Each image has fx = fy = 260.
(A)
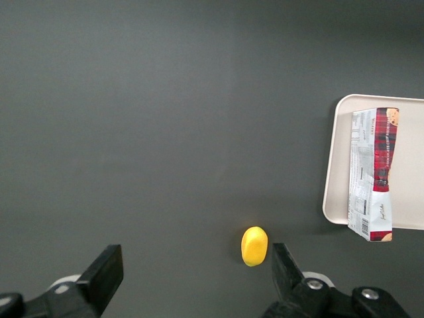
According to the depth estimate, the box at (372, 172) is 45.5 cm from the camera.
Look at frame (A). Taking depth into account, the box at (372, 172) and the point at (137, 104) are 45.9 cm apart.
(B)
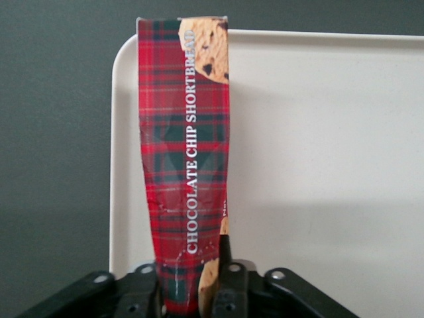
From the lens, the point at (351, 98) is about 19.7 cm away.
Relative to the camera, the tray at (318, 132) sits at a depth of 19.6 cm.
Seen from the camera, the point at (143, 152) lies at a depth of 10.5 cm.
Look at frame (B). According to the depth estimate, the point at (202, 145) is 10.6 cm from the camera.
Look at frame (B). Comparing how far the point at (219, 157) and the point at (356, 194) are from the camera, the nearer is the point at (219, 157).
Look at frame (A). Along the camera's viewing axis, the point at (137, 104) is 51.1 cm out.
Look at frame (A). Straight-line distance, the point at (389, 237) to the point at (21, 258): 74.5 cm.
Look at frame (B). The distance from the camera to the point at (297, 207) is 19.6 cm.
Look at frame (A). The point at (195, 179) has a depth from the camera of 53.2 cm.
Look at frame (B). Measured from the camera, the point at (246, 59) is 19.4 cm away.
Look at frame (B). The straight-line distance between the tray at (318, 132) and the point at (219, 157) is 12.0 cm.
